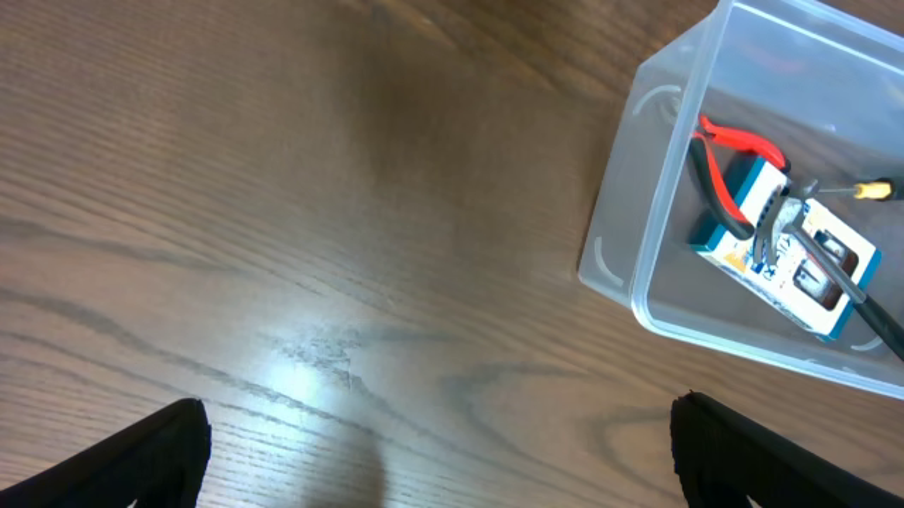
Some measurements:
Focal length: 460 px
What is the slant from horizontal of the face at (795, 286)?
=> Around 3 deg
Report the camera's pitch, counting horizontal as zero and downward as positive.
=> Around 79 deg
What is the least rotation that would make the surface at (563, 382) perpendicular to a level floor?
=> Around 90 deg
